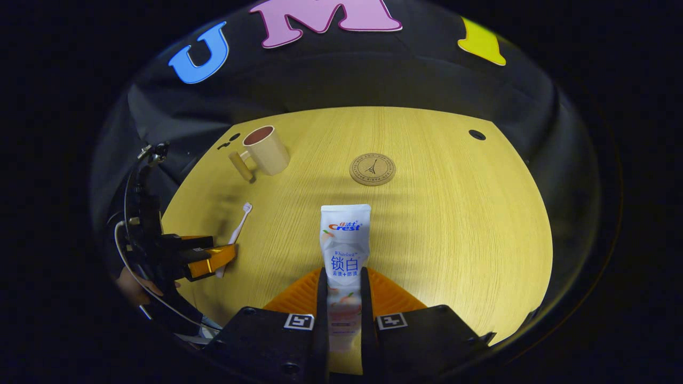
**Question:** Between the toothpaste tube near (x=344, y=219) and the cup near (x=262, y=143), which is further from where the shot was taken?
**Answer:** the cup

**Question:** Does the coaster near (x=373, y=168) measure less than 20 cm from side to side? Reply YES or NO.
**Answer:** YES

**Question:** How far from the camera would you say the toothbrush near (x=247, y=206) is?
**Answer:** around 31 cm

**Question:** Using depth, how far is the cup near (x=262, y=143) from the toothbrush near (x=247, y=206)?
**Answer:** around 15 cm

